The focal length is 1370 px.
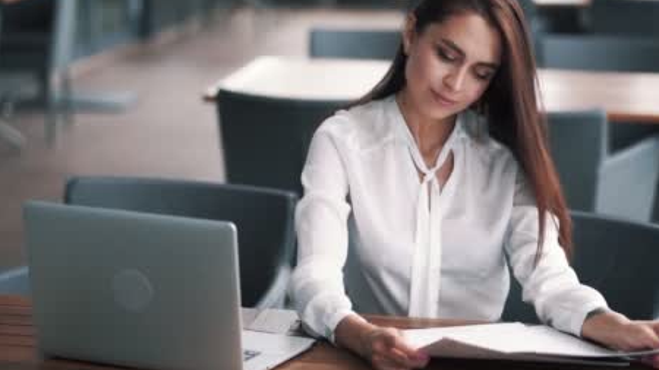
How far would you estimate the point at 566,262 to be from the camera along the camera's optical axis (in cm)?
232

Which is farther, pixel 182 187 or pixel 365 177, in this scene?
pixel 182 187

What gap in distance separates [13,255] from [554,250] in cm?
316

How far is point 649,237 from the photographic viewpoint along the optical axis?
2.50m

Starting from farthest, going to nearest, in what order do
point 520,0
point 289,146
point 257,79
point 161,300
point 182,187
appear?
1. point 520,0
2. point 257,79
3. point 289,146
4. point 182,187
5. point 161,300

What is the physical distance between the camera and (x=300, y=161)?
359 cm

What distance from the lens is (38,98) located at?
25.9 feet

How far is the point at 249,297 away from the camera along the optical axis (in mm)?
2833

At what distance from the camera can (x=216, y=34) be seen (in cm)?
1142

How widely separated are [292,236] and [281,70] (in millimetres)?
1931

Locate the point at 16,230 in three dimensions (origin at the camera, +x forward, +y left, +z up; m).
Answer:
(5.42, 1.24, -0.18)

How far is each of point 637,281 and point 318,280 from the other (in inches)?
27.2

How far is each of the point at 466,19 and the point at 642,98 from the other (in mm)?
2038

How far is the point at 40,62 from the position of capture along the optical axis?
6.89 metres

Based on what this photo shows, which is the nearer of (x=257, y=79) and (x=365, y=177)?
(x=365, y=177)

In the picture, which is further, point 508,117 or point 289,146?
point 289,146

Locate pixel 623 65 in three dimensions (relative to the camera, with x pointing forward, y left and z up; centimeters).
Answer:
(487, -104, 43)

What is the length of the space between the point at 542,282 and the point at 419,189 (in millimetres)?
286

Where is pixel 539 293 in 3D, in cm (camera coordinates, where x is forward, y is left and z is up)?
(222, -34, -17)

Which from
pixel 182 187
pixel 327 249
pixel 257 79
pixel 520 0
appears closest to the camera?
pixel 327 249

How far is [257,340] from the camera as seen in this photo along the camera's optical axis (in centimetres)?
209

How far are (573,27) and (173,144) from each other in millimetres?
2236

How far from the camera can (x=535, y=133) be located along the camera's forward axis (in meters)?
2.33
